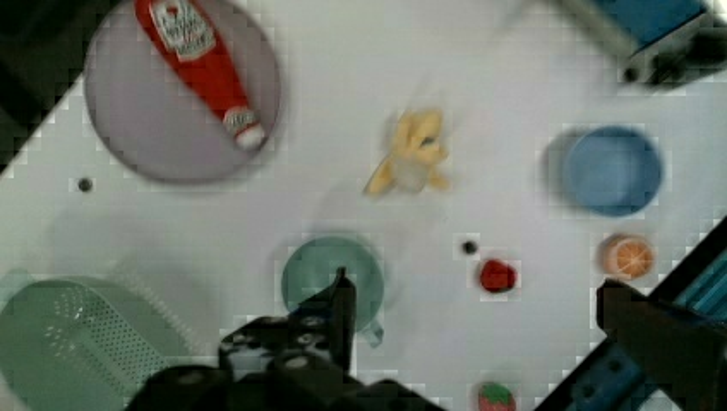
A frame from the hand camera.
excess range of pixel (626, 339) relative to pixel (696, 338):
33mm
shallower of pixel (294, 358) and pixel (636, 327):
Pixel (294, 358)
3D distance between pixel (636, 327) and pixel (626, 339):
8mm
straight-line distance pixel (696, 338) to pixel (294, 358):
91mm
